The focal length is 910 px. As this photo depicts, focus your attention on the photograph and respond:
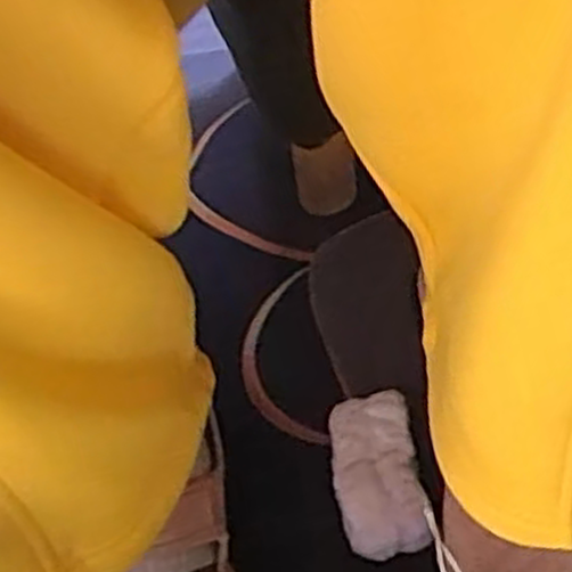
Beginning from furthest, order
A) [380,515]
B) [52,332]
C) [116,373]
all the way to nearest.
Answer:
[380,515] > [116,373] > [52,332]

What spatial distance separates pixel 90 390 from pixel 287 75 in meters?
0.33

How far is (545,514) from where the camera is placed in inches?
13.69

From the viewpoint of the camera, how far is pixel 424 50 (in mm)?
255

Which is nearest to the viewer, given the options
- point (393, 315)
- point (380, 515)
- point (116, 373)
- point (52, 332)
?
point (52, 332)

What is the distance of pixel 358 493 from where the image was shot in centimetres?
49.8

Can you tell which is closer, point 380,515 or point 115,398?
point 115,398

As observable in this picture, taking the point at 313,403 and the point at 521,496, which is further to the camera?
the point at 313,403

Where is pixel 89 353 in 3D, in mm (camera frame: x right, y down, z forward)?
(-68, 24, 330)

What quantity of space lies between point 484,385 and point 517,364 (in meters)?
0.02

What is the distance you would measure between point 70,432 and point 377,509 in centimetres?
20.8

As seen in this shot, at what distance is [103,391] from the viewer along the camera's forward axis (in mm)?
345

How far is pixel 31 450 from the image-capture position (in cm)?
33.4

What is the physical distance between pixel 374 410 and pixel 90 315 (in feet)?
0.80

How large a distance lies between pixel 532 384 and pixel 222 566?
24.6 cm

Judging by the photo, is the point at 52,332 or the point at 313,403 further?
the point at 313,403

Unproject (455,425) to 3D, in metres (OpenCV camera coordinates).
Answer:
(0.067, 0.055, 0.356)

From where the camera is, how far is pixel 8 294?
0.29 metres

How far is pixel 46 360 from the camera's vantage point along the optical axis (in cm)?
31.9

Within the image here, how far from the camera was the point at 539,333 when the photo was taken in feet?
0.93

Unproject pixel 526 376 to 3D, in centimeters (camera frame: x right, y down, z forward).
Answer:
(8.0, 3.0, 29.6)

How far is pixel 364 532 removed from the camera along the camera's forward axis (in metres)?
0.49

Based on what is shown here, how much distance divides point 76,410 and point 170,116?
11.1cm
